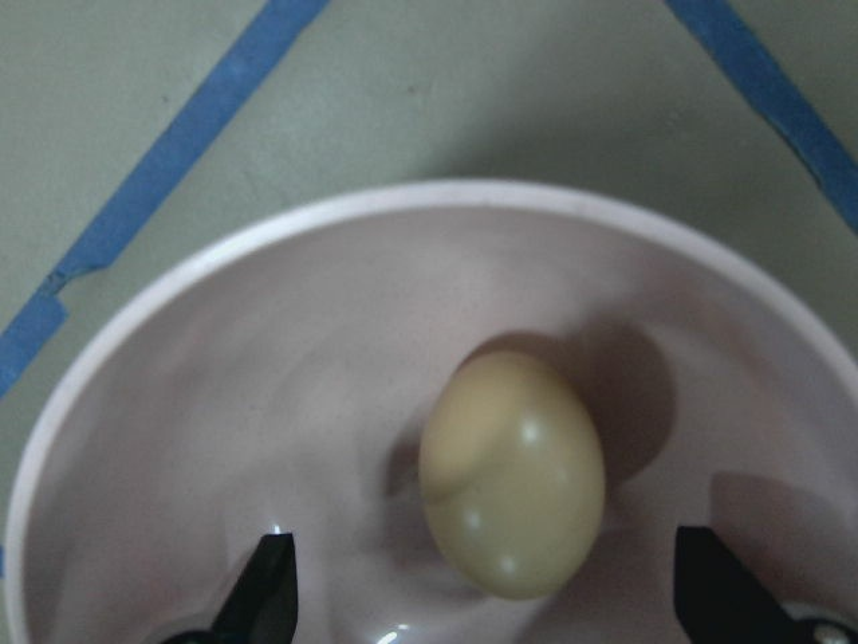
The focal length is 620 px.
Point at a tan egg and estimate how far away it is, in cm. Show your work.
Location: (510, 470)
Opposite edges: (512, 352), (512, 599)
Size in the image = 599 - 352 = 247 px
Actual size ≈ 5.5 cm
Distance from the camera = focal length * actual size / size in the image = 620 * 5.5 / 247 = 13.8 cm
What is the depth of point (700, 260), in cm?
8.4
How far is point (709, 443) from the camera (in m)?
0.131
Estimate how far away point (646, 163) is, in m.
0.149
